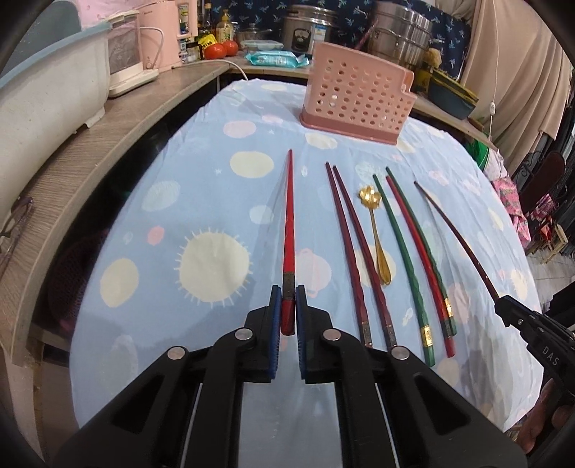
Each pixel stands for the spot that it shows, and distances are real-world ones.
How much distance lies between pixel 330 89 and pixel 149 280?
1.087 feet

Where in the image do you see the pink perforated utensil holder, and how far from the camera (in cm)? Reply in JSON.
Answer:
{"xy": [354, 95], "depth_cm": 27.9}

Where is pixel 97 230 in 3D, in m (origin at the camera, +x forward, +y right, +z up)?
(0.354, -0.420, 0.007)

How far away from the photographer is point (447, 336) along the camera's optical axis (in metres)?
0.15

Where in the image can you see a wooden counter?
(72,169)

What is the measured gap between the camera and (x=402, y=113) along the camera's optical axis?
0.30 m

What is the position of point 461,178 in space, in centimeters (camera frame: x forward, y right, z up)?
(33.7, 35.3, 11.2)

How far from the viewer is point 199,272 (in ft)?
0.55

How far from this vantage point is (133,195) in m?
0.21

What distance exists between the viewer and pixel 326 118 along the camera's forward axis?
316mm

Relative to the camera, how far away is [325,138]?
30.9 cm

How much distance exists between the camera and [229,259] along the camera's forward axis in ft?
0.59

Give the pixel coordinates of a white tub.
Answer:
(47, 97)

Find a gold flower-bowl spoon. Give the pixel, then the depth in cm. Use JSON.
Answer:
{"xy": [376, 234], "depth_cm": 21.6}

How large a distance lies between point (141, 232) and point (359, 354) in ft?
0.68

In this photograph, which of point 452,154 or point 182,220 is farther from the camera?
point 452,154

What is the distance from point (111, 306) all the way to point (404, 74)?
0.46 meters

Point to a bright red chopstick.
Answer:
[289,223]

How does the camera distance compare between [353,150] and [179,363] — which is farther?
[353,150]

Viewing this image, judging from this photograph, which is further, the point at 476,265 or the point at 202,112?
the point at 202,112

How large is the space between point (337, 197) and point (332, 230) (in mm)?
46

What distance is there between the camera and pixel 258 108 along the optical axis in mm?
343
